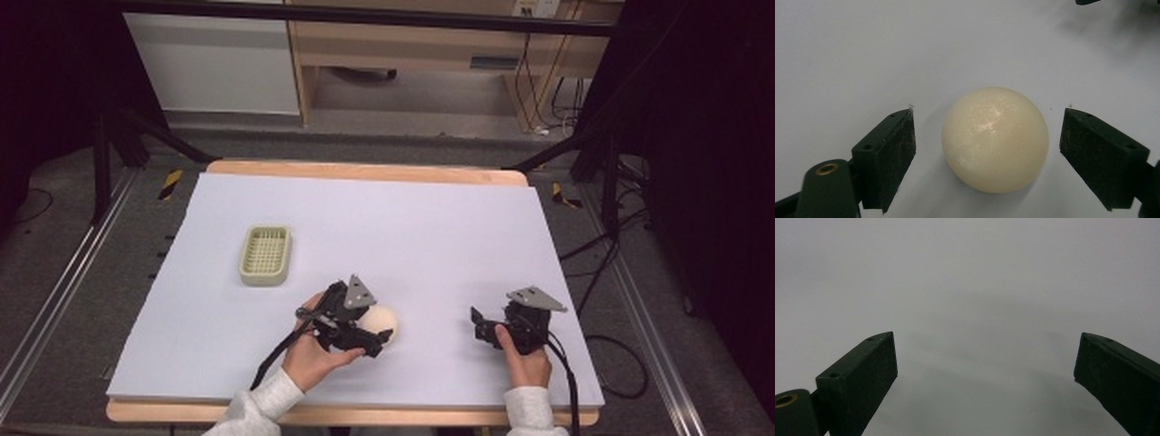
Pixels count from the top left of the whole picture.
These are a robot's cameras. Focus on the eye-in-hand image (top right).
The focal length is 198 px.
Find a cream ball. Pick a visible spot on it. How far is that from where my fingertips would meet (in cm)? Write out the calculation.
Where the fingertips would meet: pixel (984, 122), depth ≈ 11.4 cm
Cream ball: pixel (995, 138), depth ≈ 11.5 cm
Forward = object depth − fingertip depth = 11.5 − 11.4 = 0.1 cm
Right of the fingertips ≈ 0.6 cm
Down from the fingertips ≈ 1.0 cm
Distance = √(forward² + right² + down²) = √(0.1² + 0.6² + 1.0²) = 1.2 cm
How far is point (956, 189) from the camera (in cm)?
13.4
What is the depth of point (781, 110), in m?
0.163
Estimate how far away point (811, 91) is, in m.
0.172
